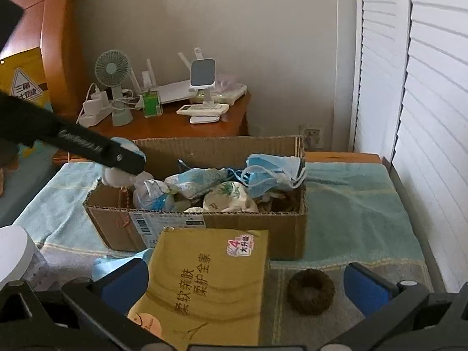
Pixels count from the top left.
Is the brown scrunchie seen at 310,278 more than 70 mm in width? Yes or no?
No
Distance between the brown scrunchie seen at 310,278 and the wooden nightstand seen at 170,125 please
Roughly 600 mm.
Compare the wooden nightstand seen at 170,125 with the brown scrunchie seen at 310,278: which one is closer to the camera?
The brown scrunchie.
